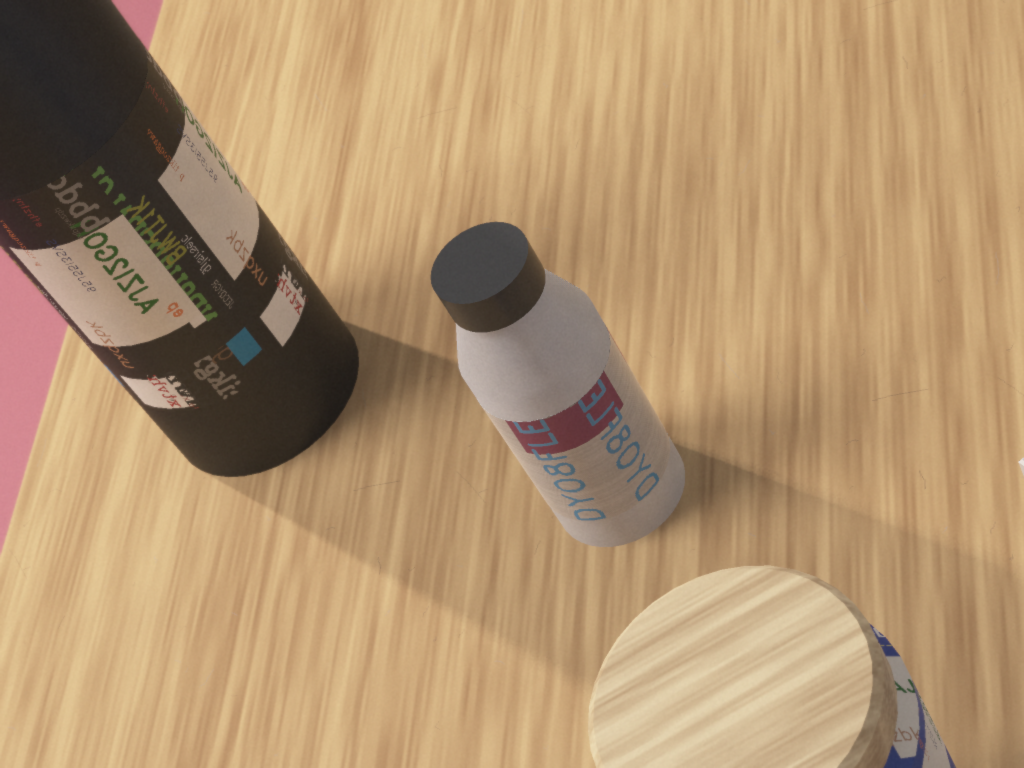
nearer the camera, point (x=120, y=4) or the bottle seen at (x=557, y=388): The bottle seen at (x=557, y=388).
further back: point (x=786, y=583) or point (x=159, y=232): Point (x=159, y=232).
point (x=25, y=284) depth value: 224 centimetres.
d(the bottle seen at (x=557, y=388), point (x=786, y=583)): 15 centimetres.
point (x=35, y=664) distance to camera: 71 centimetres.
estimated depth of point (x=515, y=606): 64 centimetres.
